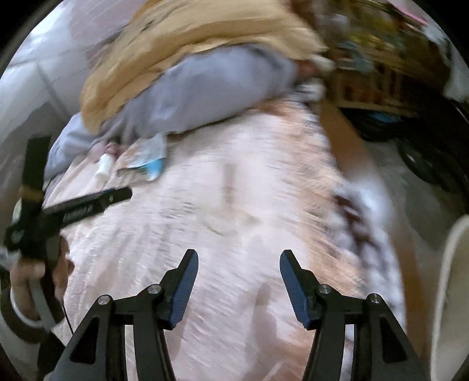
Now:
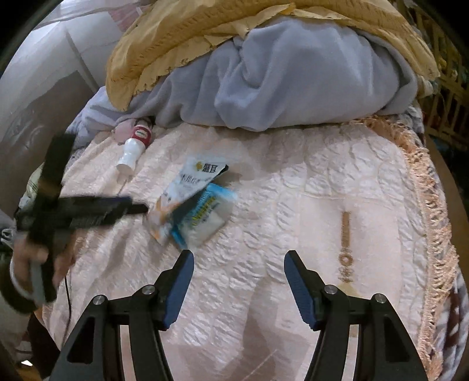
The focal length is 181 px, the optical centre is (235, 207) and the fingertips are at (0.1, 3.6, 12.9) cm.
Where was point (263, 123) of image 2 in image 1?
[181, 128]
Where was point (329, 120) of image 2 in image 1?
[228, 115]
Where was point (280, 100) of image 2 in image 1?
[188, 112]
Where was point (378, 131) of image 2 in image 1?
[270, 111]
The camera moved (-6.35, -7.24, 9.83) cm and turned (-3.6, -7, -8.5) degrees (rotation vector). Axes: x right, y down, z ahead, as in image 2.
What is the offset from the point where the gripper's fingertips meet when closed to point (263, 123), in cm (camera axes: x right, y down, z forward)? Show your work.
Match in image 1: (181, 128)
Lens distortion: too large to triangulate
Estimated depth ≈ 17.2 cm
Right of the camera ≈ 2.9 cm
Down from the camera ≈ -8.8 cm
Offset = (right, down, depth) - fingertips = (2.9, -8.8, 17.2) - (0.1, 3.6, 12.9) = (2.8, -12.4, 4.3) cm
Would closing now pinch that exact spot? no
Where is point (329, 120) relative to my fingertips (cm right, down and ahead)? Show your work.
Match in image 1: (228, 115)
Lens distortion: too large to triangulate
Estimated depth ≈ 17.5 cm
Right of the camera ≈ 11.0 cm
Down from the camera ≈ -10.3 cm
Offset = (right, down, depth) - fingertips = (11.0, -10.3, 17.5) - (0.1, 3.6, 12.9) = (10.9, -13.9, 4.6) cm
Would closing now pinch that exact spot? no
